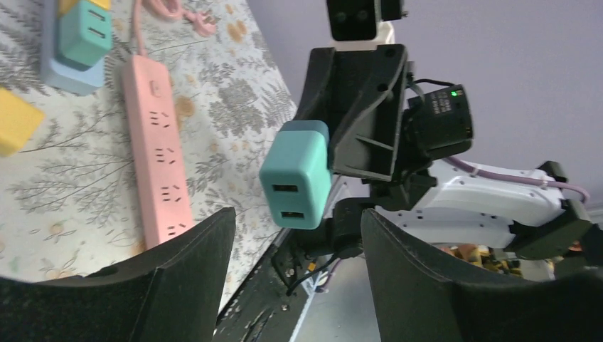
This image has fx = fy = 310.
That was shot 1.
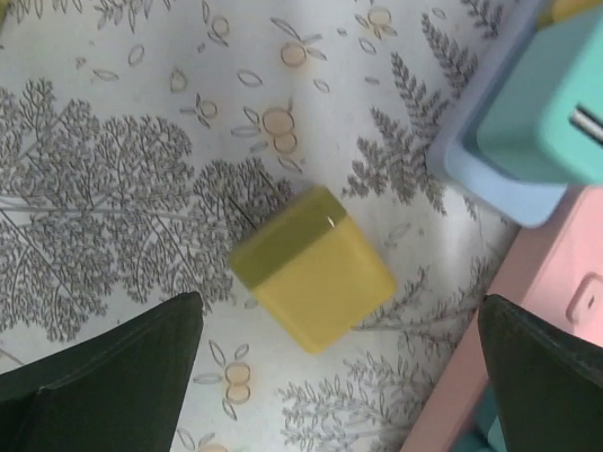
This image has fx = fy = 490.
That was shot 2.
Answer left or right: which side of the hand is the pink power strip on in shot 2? Right.
